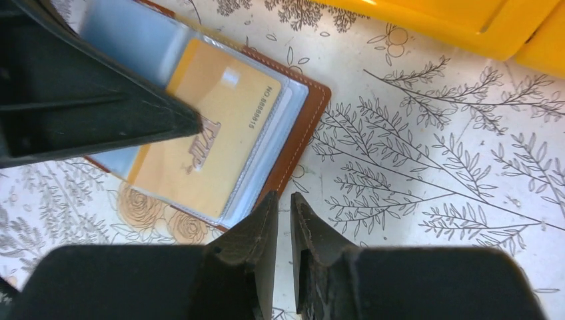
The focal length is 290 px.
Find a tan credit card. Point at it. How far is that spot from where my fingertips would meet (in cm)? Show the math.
Where the fingertips would meet: pixel (283, 198), depth ≈ 14.9 cm
Tan credit card: pixel (187, 168), depth ≈ 15.9 cm
Forward = object depth - fingertip depth = 15.9 - 14.9 = 1.0 cm
Right of the fingertips ≈ -5.3 cm
Down from the fingertips ≈ -1.6 cm
Total distance = √(forward² + right² + down²) = √(1.0² + (-5.3)² + (-1.6)²) = 5.6 cm
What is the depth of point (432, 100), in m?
0.153
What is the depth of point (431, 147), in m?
0.153
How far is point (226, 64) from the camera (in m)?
0.155
